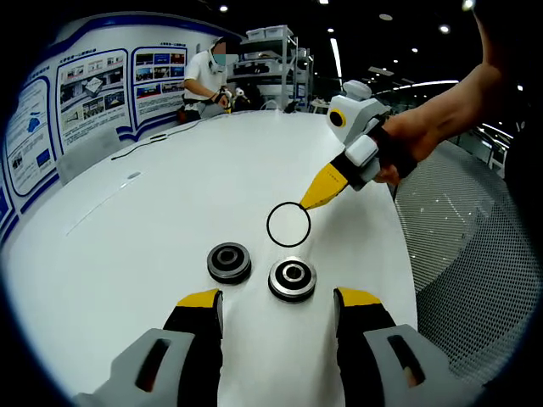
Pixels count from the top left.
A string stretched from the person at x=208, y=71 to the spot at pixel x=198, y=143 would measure 42.5 inches.
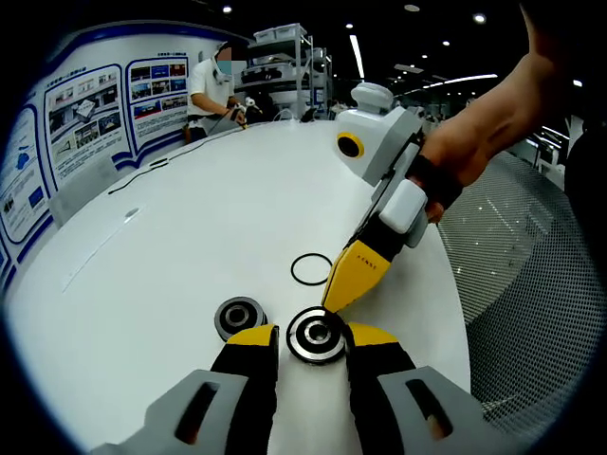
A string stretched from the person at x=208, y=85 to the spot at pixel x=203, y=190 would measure 48.4 inches.
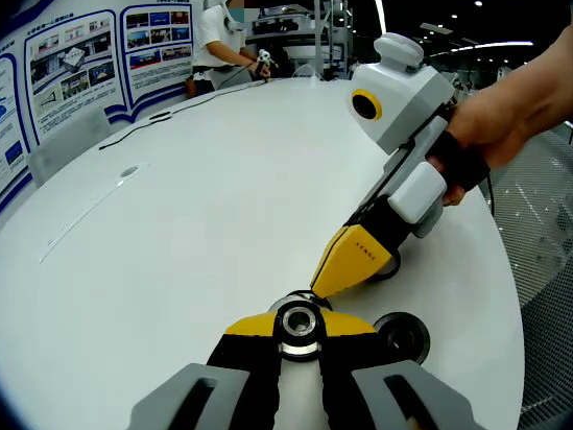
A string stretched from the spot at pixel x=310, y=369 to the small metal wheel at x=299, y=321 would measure 1.3 inches.
